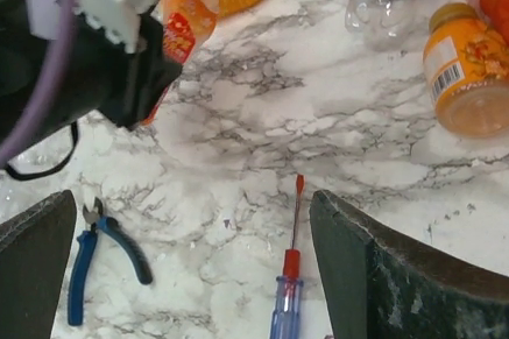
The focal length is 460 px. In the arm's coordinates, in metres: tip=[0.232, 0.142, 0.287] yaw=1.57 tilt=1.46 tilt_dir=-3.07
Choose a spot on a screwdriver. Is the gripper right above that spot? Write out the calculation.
Screwdriver: at (287, 315)
Going straight down, the gripper lands at: (399, 330)
Offset right in the picture ≈ -0.084 m
Offset up in the picture ≈ 0.019 m
Picture right, in the arm's axes = (cos(yaw), sin(yaw)) = (cos(1.57), sin(1.57)) = (0.001, 1.000)
Picture up, in the arm's axes = (-sin(yaw), cos(yaw)) = (-1.000, 0.001)
Move = offset right × picture right + offset up × picture up = -0.084 × (0.001, 1.000) + 0.019 × (-1.000, 0.001) = (-0.019, -0.084) m
Goal = tip + move = (0.232, 0.142) + (-0.019, -0.084) = (0.213, 0.058) m
Length of the move = √((-0.019)² + (-0.084)²) = 0.086 m
Lined up (within 0.02 m)? 0.086 ≥ 0.02, so no
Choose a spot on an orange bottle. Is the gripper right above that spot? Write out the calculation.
Orange bottle: at (188, 4)
Going straight down, the gripper lands at: (399, 330)
Offset right in the picture ≈ -0.098 m
Offset up in the picture ≈ 0.284 m
Picture right, in the arm's axes = (cos(yaw), sin(yaw)) = (cos(1.57), sin(1.57)) = (0.001, 1.000)
Picture up, in the arm's axes = (-sin(yaw), cos(yaw)) = (-1.000, 0.001)
Move = offset right × picture right + offset up × picture up = -0.098 × (0.001, 1.000) + 0.284 × (-1.000, 0.001) = (-0.284, -0.098) m
Goal = tip + move = (0.232, 0.142) + (-0.284, -0.098) = (-0.052, 0.044) m
Length of the move = √((-0.284)² + (-0.098)²) = 0.300 m
Lined up (within 0.02 m)? 0.300 ≥ 0.02, so no
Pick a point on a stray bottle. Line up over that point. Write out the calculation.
Stray bottle: at (480, 96)
Going straight down, the gripper lands at: (399, 330)
Offset right in the picture ≈ 0.105 m
Offset up in the picture ≈ 0.140 m
Picture right, in the arm's axes = (cos(yaw), sin(yaw)) = (cos(1.57), sin(1.57)) = (0.001, 1.000)
Picture up, in the arm's axes = (-sin(yaw), cos(yaw)) = (-1.000, 0.001)
Move = offset right × picture right + offset up × picture up = 0.105 × (0.001, 1.000) + 0.140 × (-1.000, 0.001) = (-0.140, 0.105) m
Goal = tip + move = (0.232, 0.142) + (-0.140, 0.105) = (0.092, 0.247) m
Length of the move = √((-0.140)² + 0.105²) = 0.175 m
Lined up to begin with (within 0.02 m)? 0.175 ≥ 0.02, so no
